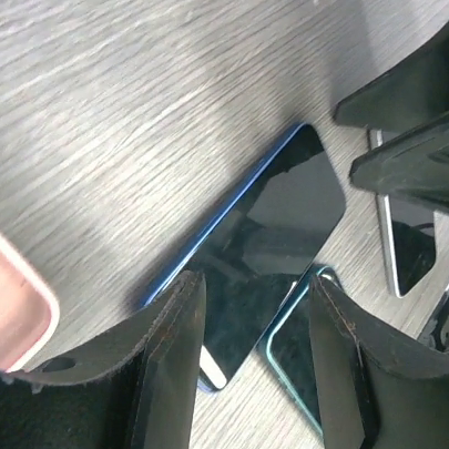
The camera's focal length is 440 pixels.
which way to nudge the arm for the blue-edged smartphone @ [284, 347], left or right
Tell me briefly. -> Right for the blue-edged smartphone @ [284, 347].
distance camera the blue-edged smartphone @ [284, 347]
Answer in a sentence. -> The depth is 9.7 inches.
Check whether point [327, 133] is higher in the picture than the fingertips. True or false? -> True.
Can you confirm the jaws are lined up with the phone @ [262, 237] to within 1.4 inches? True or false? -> false
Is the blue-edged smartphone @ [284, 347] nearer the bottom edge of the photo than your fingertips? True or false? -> True.
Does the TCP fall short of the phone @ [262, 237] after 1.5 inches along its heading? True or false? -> true
